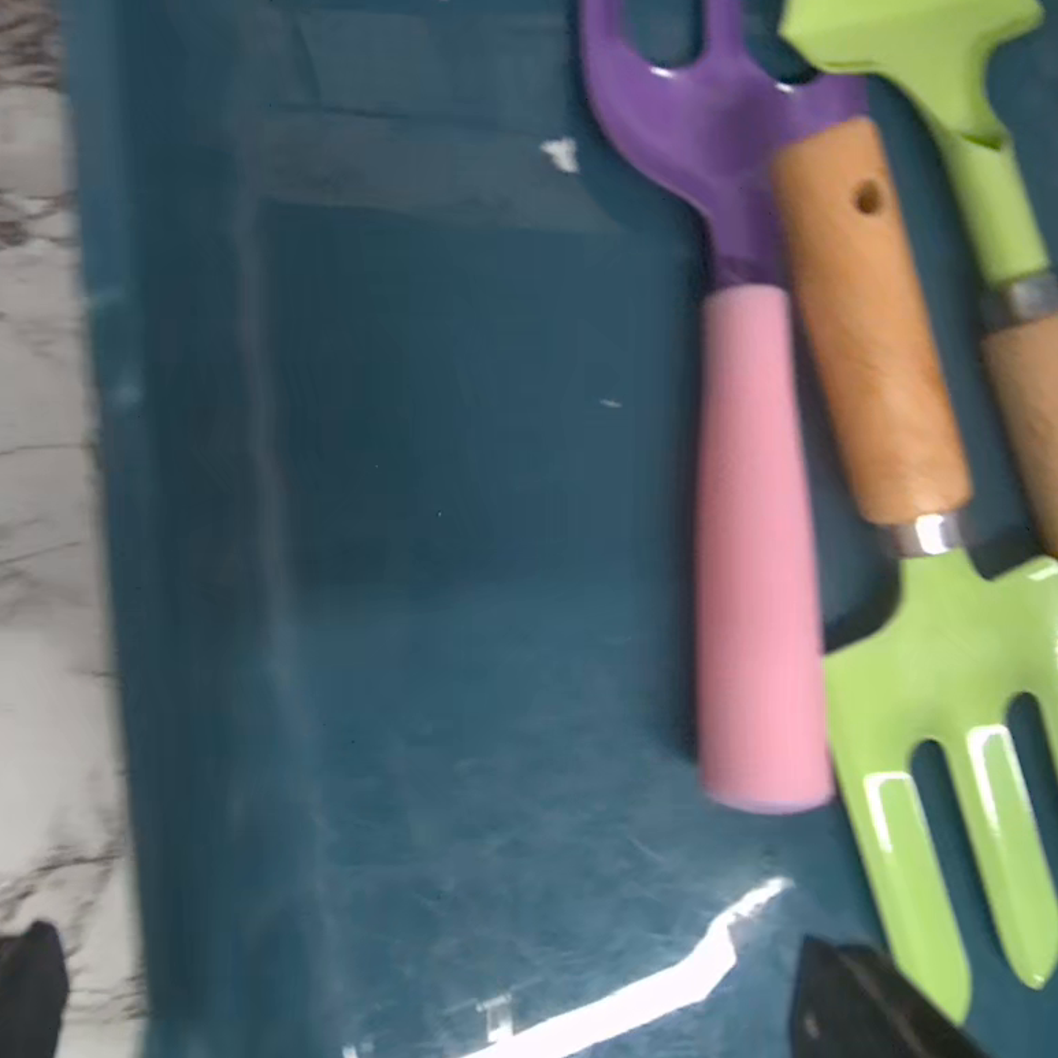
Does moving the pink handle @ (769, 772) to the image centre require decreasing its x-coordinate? yes
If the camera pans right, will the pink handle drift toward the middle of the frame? yes
